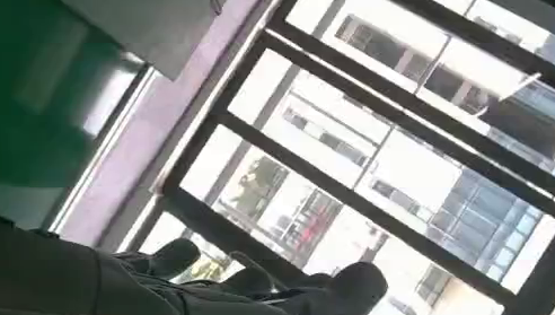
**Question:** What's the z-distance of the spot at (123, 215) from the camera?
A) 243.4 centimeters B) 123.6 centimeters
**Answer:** A

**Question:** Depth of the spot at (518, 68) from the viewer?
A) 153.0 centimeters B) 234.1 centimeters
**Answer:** B

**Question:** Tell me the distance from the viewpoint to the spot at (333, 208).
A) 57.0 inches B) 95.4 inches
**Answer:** B

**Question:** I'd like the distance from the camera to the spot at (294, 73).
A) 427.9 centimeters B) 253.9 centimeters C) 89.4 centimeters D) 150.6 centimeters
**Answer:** B

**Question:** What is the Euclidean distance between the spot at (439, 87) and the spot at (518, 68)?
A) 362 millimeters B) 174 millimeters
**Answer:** A

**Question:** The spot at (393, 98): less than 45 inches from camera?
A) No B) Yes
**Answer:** A

